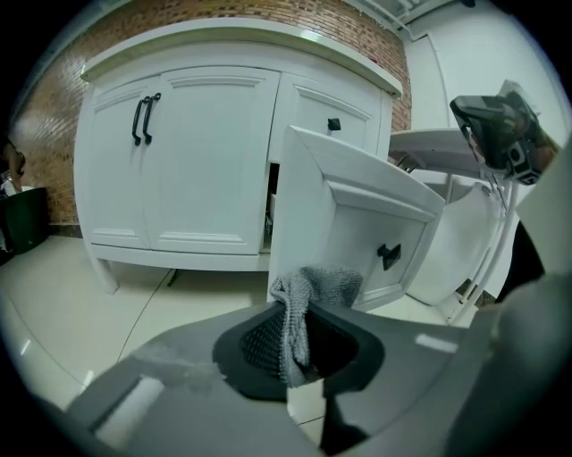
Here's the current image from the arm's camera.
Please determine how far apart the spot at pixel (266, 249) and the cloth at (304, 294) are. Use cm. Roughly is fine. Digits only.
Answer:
25
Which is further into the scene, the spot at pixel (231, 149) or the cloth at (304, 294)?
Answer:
spot at pixel (231, 149)
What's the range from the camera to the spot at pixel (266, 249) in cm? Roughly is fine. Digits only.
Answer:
34
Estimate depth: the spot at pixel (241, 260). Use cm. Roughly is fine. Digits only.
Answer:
33
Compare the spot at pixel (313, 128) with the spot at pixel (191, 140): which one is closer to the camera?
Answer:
spot at pixel (191, 140)
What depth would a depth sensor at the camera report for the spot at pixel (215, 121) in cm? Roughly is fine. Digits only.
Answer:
21
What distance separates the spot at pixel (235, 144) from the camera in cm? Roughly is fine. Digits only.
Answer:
24
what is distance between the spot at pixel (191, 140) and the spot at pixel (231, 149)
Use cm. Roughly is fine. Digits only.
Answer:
9
